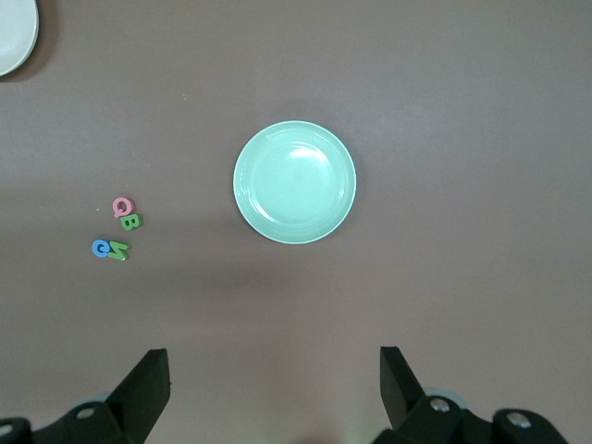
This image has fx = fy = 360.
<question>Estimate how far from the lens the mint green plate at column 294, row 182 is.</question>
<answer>approximately 59.9 cm</answer>
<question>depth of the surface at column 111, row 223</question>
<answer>approximately 62.2 cm</answer>
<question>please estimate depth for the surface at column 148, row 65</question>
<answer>approximately 57.9 cm</answer>
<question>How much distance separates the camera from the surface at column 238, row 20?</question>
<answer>approximately 56.5 cm</answer>
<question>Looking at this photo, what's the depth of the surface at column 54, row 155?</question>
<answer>approximately 60.7 cm</answer>
